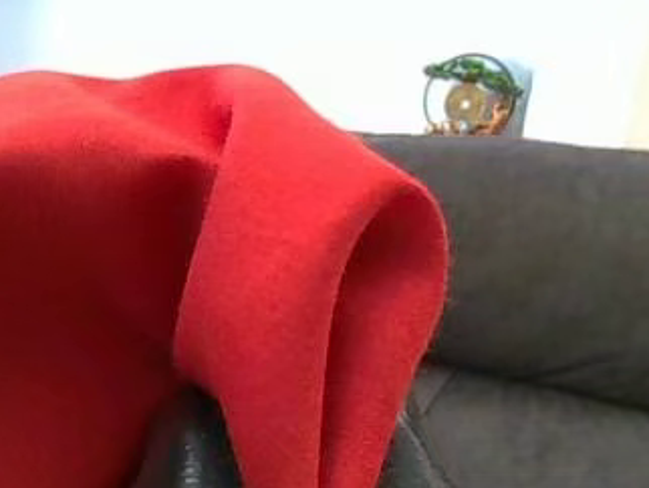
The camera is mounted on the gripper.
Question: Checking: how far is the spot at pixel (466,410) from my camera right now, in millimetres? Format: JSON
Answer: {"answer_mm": 732}

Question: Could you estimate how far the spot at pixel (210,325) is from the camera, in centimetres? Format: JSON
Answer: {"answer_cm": 7.1}

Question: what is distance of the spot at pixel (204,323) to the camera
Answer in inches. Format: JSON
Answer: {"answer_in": 2.8}

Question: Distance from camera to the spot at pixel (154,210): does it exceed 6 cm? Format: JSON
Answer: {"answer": true}

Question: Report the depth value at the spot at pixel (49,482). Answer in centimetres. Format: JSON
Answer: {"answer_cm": 8.3}

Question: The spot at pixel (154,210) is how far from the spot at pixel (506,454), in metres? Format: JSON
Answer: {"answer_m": 0.673}

